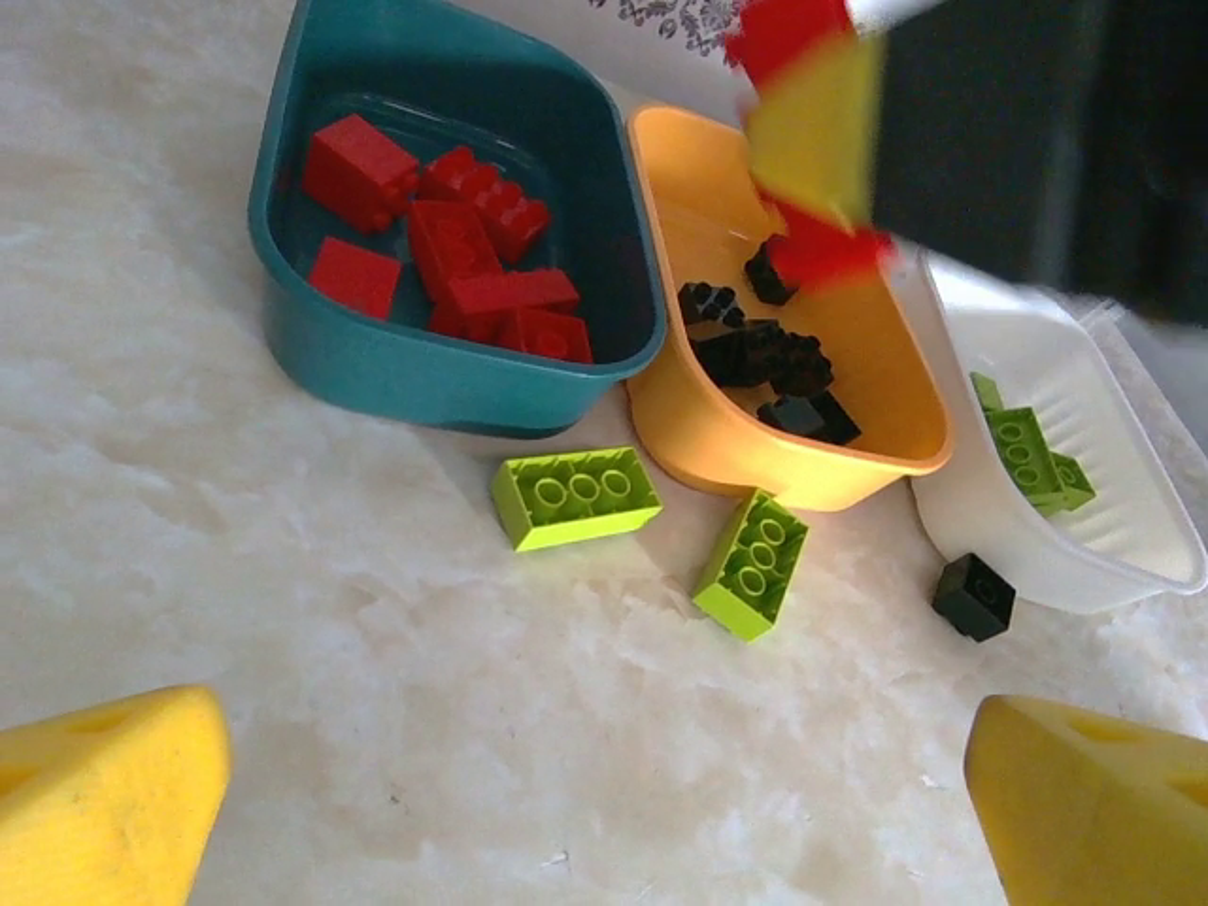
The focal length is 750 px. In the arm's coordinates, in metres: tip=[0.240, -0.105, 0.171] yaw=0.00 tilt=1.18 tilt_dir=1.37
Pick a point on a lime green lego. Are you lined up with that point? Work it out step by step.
Lime green lego: pixel (563, 499)
Spot straight below the gripper: (340, 900)
Gap right in the picture ≈ 0.052 m
Gap up in the picture ≈ 0.140 m
Picture right, in the arm's axes = (cos(yaw), sin(yaw)) = (cos(0.00), sin(0.00)) = (1.000, 0.000)
Picture up, in the arm's axes = (-sin(yaw), cos(yaw)) = (0.000, 1.000)
Move = gap right × picture right + gap up × picture up = 0.052 × (1.000, 0.000) + 0.140 × (0.000, 1.000) = (0.052, 0.140) m
Target = tip + move = (0.240, -0.105) + (0.052, 0.140) = (0.292, 0.035) m
Length of the move = √(0.052² + 0.140²) = 0.149 m
Lined up (within 0.02 m)? 0.149 ≥ 0.02, so no
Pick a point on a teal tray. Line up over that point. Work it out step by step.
Teal tray: pixel (429, 70)
Spot straight below the gripper: (340, 900)
Gap right in the picture ≈ -0.046 m (as if seen from straight overhead; perspective puts the point's pixel right of the landing spot)
Gap up in the picture ≈ 0.385 m
Picture right, in the arm's axes = (cos(yaw), sin(yaw)) = (cos(0.00), sin(0.00)) = (1.000, 0.000)
Picture up, in the arm's axes = (-sin(yaw), cos(yaw)) = (0.000, 1.000)
Move = gap right × picture right + gap up × picture up = -0.046 × (1.000, 0.000) + 0.385 × (0.000, 1.000) = (-0.046, 0.385) m
Target = tip + move = (0.240, -0.105) + (-0.046, 0.385) = (0.194, 0.280) m
Length of the move = √((-0.046)² + 0.385²) = 0.388 m
Lined up before moving (within 0.02 m)? 0.388 ≥ 0.02, so no
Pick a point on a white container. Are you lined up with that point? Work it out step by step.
White container: pixel (974, 514)
Spot straight below the gripper: (340, 900)
Gap right in the picture ≈ 0.274 m
Gap up in the picture ≈ 0.187 m
Picture right, in the arm's axes = (cos(yaw), sin(yaw)) = (cos(0.00), sin(0.00)) = (1.000, 0.000)
Picture up, in the arm's axes = (-sin(yaw), cos(yaw)) = (0.000, 1.000)
Move = gap right × picture right + gap up × picture up = 0.274 × (1.000, 0.000) + 0.187 × (0.000, 1.000) = (0.274, 0.187) m
Target = tip + move = (0.240, -0.105) + (0.274, 0.187) = (0.514, 0.082) m
Length of the move = √(0.274² + 0.187²) = 0.332 m
Lined up (within 0.02 m)? 0.332 ≥ 0.02, so no
